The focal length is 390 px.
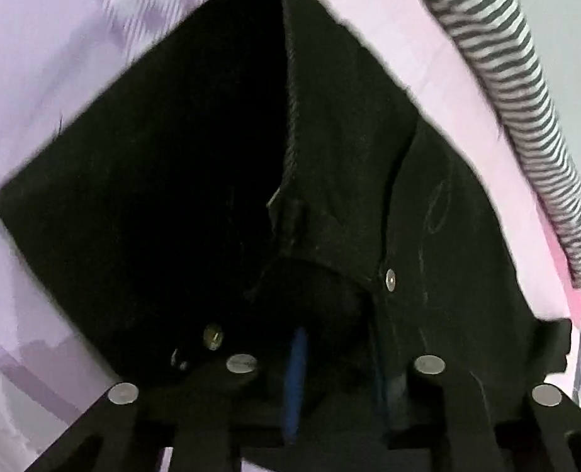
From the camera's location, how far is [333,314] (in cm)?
10.6

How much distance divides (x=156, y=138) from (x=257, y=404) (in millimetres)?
108

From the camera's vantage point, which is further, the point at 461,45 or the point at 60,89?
the point at 461,45

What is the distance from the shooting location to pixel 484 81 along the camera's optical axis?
42.0 cm

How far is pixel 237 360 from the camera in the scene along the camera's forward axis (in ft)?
0.281

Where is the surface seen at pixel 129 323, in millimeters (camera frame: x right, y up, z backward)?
(-61, -34, -136)

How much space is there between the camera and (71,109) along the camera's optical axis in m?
0.130

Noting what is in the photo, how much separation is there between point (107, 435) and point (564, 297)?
2.583 feet

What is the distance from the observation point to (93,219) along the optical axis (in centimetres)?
12.8

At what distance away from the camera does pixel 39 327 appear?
0.384 feet

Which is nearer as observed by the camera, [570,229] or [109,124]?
[109,124]

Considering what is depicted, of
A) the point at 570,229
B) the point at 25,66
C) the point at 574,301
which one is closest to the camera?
the point at 25,66

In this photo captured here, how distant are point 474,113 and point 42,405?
0.467 meters

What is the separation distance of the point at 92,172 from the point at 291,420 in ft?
0.357

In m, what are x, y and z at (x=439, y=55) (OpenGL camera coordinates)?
(0.156, 0.188, -0.356)

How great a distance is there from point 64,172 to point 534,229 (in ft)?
1.923

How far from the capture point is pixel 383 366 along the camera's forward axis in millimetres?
83

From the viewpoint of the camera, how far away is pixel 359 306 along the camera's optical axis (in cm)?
10.7

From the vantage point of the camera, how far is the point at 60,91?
127 millimetres

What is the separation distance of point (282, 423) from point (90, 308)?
0.301 feet

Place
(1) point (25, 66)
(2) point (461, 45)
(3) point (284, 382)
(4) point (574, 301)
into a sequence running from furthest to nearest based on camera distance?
(4) point (574, 301) > (2) point (461, 45) > (1) point (25, 66) > (3) point (284, 382)

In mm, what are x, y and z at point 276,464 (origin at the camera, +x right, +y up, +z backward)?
(-9, -112, -166)

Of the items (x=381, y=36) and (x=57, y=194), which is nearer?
(x=57, y=194)
